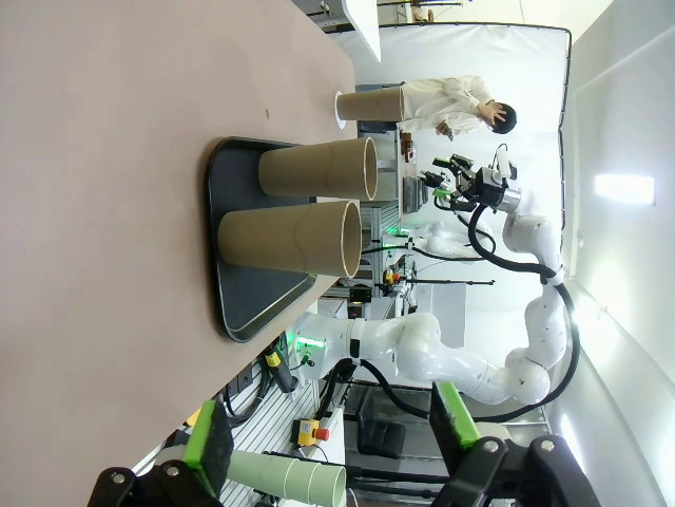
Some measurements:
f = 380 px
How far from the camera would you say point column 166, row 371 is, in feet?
About 1.2 ft
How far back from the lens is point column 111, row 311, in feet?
About 0.9 ft
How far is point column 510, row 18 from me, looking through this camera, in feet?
About 10.0 ft
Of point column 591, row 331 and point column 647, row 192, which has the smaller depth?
Point column 647, row 192
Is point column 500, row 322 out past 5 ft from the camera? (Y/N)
Y
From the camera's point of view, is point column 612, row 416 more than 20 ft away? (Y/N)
N
